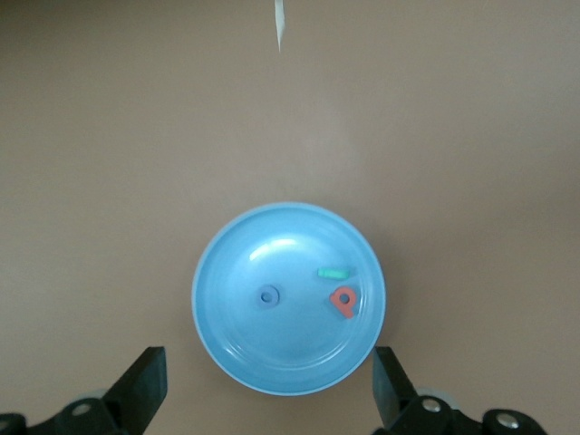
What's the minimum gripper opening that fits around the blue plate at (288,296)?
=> 199 millimetres
